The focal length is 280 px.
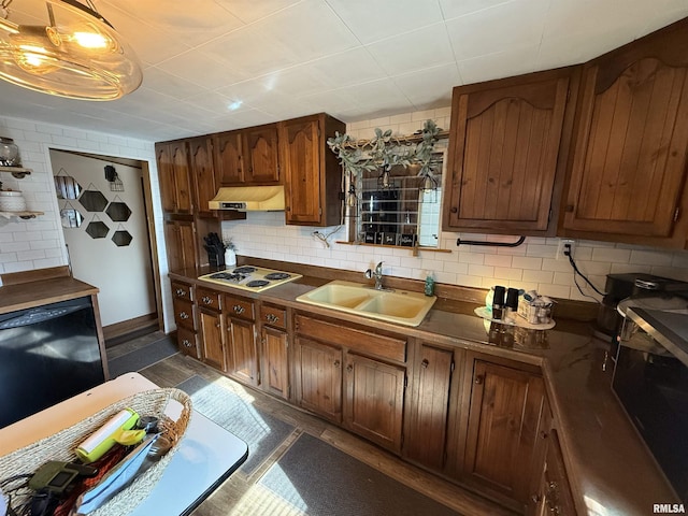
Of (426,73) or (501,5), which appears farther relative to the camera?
(426,73)

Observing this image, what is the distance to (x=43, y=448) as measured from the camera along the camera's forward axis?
2.41 feet

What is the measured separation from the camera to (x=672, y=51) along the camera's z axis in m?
1.04

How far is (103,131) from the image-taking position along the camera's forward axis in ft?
8.72

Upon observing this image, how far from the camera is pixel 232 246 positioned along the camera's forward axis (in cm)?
314

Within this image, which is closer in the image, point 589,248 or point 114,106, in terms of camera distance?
point 589,248

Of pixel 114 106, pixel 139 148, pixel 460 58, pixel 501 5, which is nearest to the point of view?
pixel 501 5

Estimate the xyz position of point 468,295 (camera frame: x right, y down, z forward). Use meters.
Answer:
(0.87, 0.26, 1.94)

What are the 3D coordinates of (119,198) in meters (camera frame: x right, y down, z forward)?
(-2.66, -0.71, 3.29)

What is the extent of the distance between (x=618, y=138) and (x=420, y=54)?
0.94 meters

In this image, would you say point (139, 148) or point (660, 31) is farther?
point (139, 148)

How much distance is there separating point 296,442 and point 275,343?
0.68m

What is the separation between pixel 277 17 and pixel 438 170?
136 cm

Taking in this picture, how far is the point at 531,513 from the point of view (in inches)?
49.1

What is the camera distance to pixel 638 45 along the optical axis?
1121mm

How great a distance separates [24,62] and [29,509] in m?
1.23

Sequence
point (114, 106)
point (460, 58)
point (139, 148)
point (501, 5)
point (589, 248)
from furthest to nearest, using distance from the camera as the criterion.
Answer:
point (139, 148)
point (114, 106)
point (589, 248)
point (460, 58)
point (501, 5)

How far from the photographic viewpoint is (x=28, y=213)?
218 cm

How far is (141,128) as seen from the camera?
8.19 feet

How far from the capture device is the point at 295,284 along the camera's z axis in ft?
7.82

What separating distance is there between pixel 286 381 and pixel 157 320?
8.37 feet

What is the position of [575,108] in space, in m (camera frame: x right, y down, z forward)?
(1.12, -0.72, 1.34)

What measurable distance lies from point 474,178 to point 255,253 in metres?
2.25
